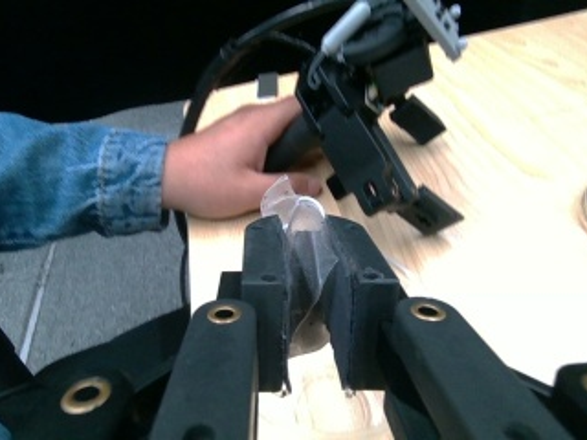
1. From the camera, how far is the point at (103, 200)? Answer in a sentence.
The point at (103, 200) sits about 25.4 centimetres away.
2. Distance between the point at (457, 329) and the point at (521, 154) please
Tell me briefly.
approx 29.1 centimetres
3. Which one's nearer, the point at (206, 213) or the point at (457, 329)? Answer in a sentence.
That would be the point at (457, 329).
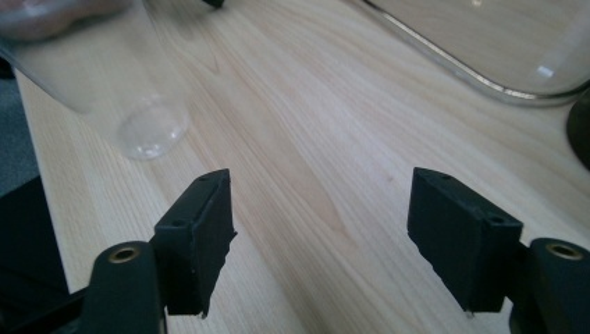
4. From the camera, how far is the point at (432, 230)? Answer in a sentence.
The point at (432, 230) sits about 8.7 centimetres away.
5. Distance between the cup located at (105, 77) and the point at (82, 184) please
Tell me briefly.
approx 7.5 centimetres
6. Which one's nearer, the point at (80, 139) or the point at (387, 290)? Answer in a sentence.
That would be the point at (387, 290).
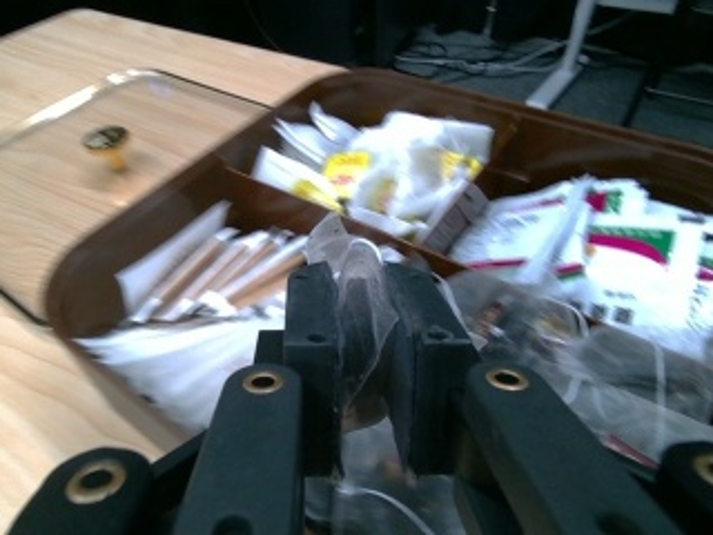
7. From the camera, how far is the lid located at (10, 188)? Answer in a sentence.
The lid located at (10, 188) sits about 34.3 centimetres away.
8. Distance between the box located at (210, 157) and the point at (23, 388) please
Tell me briefly.
approx 15.3 centimetres
9. Which one's nearer, the box located at (210, 157) or the point at (14, 99)? Answer in a sentence.
That would be the box located at (210, 157).
